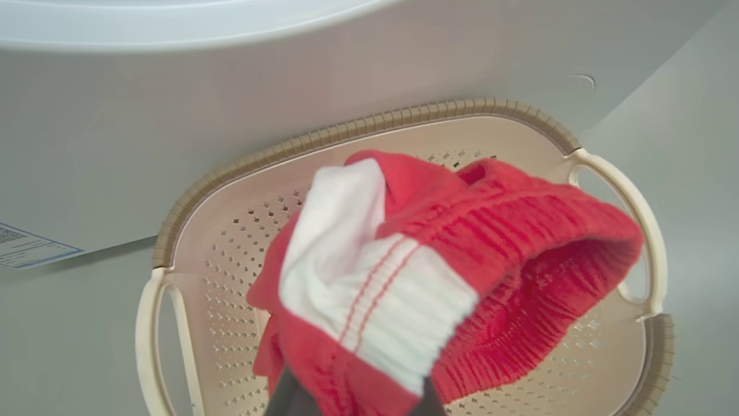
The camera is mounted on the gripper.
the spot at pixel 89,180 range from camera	8.2 inches
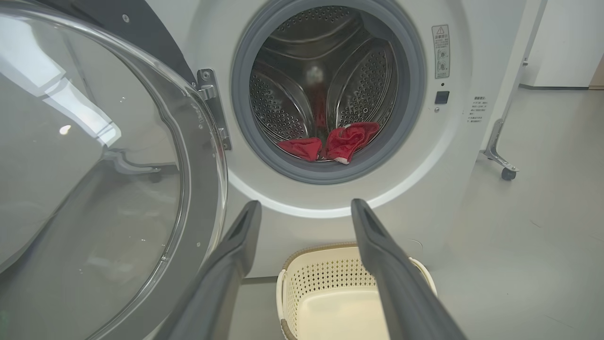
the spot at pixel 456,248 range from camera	25.5 inches
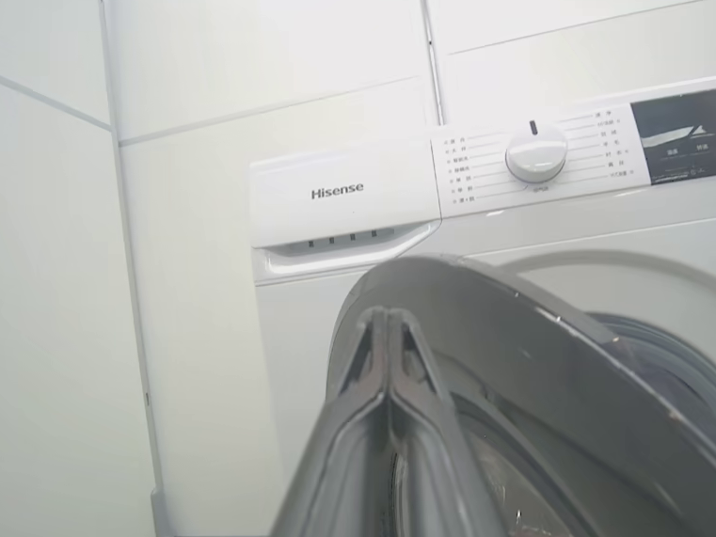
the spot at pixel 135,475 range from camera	44.8 inches
